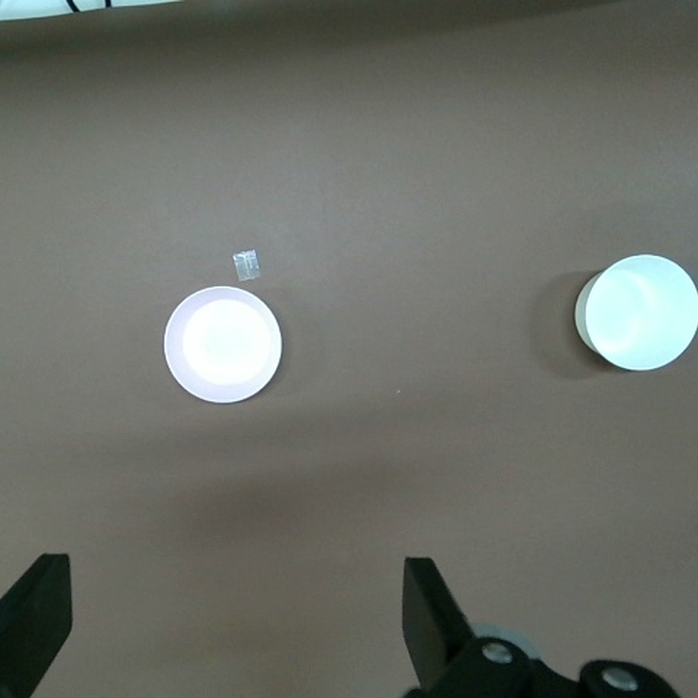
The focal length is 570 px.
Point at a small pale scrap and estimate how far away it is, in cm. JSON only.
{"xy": [245, 262], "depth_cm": 61.3}
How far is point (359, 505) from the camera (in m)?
0.635
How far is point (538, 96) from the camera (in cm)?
59.4
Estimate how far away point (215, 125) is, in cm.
59.9
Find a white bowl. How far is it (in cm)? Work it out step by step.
Position in the image: (637, 311)
Edges: (597, 354), (683, 269)
Size in pixels = sqrt((683 - 597)^2 + (354 - 269)^2) = 121 px
Physical size: about 12.5 cm
Depth = focal length * physical size / size in pixels = 570 * 12.5 / 121 = 58.9 cm
